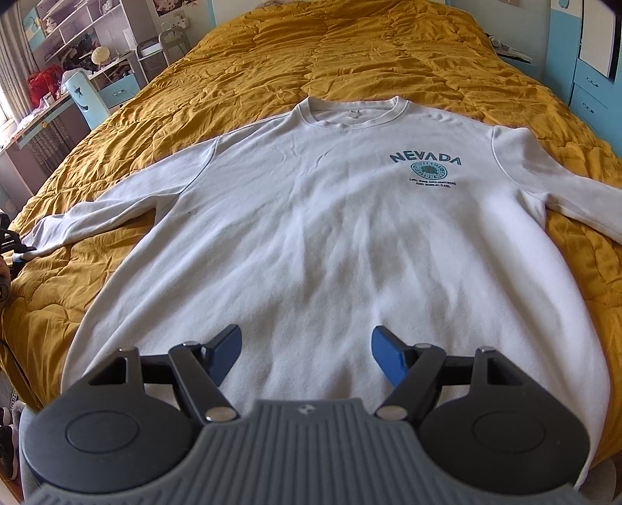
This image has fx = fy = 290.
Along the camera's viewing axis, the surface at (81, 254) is 33.9 cm out.
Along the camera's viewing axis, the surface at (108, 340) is 20.7 cm out.
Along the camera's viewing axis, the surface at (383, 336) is 11.9 cm out.
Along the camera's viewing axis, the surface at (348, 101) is 48.5 cm out.
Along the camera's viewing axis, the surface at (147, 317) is 22.1 cm out.
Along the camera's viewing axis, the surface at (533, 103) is 46.8 cm out.
